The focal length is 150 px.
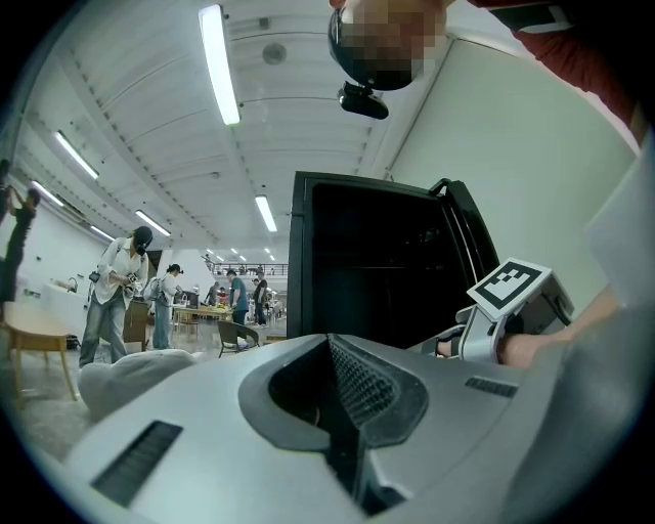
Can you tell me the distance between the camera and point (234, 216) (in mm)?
3764

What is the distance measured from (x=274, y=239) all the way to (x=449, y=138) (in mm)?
4677

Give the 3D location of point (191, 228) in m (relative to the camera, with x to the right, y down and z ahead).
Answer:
(-4.253, -1.020, 3.852)

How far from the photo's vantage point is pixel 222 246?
4.50 meters

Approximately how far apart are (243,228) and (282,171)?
255.5cm

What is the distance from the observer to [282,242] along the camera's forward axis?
15.327 feet

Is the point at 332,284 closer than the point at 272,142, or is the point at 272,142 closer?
the point at 332,284

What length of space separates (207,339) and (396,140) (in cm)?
538.8

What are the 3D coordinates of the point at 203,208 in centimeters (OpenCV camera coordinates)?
(-322.1, -137.2, 323.1)

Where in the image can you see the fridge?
(379, 267)

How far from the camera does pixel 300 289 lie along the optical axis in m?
0.22

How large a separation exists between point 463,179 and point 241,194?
12.592ft

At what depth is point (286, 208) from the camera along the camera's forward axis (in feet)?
12.09

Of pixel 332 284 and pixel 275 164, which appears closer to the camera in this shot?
pixel 332 284

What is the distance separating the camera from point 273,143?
6.706 ft

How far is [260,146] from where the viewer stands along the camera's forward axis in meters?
2.06

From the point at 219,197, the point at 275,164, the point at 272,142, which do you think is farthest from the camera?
the point at 219,197

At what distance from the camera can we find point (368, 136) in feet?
6.57
